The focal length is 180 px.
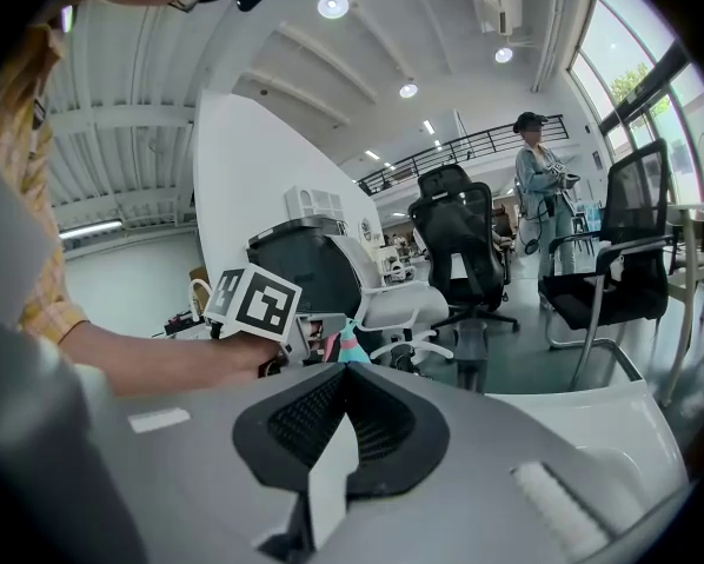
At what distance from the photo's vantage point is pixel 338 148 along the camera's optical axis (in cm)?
557.0

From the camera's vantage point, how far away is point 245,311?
5.87 inches

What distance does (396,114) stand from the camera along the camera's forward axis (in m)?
4.259

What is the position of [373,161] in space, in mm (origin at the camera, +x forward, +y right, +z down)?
(5752, 827, -4427)

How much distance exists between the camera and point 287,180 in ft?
7.321

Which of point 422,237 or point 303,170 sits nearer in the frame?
point 422,237

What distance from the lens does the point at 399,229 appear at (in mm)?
6646

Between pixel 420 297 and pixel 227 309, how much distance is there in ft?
2.663

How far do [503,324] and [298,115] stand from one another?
21.908 ft

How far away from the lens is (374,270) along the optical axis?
1.194 m

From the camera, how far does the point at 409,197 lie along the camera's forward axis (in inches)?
204.81

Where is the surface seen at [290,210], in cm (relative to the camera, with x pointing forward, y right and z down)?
(228.2, -86.1, -100.1)

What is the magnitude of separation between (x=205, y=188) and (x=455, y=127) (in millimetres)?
6956

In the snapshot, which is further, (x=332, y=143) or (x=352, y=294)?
(x=332, y=143)

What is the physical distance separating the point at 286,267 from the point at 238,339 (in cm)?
85.1

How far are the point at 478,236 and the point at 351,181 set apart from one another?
351.6 cm

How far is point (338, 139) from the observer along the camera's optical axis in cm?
532.3

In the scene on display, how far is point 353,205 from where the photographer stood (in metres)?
3.523

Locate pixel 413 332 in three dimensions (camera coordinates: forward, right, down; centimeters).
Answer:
(116.3, 42.3, 34.8)

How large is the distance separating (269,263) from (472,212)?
1202mm

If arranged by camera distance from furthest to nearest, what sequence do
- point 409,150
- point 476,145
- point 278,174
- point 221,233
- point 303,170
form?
point 409,150 > point 476,145 > point 303,170 > point 278,174 > point 221,233

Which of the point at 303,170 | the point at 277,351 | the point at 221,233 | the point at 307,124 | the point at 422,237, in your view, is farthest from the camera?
the point at 307,124

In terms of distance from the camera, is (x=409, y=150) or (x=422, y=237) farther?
(x=409, y=150)
